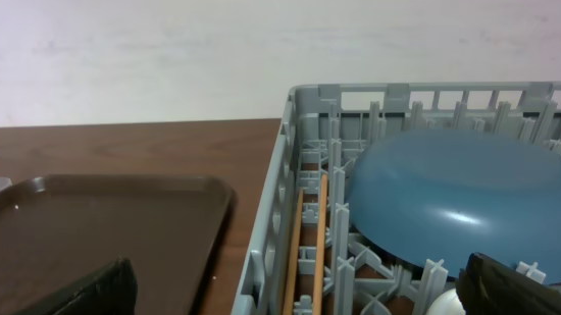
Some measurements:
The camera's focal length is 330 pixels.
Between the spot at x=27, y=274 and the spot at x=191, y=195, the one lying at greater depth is the spot at x=191, y=195.
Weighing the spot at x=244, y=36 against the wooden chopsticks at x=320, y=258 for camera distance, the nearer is the wooden chopsticks at x=320, y=258.
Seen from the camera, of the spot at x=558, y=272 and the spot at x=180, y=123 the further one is the spot at x=180, y=123.
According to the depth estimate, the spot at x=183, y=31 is 21.8 inches from the camera.
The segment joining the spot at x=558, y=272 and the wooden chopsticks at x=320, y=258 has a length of 6.6 inches.
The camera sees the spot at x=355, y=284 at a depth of 10.7 inches.
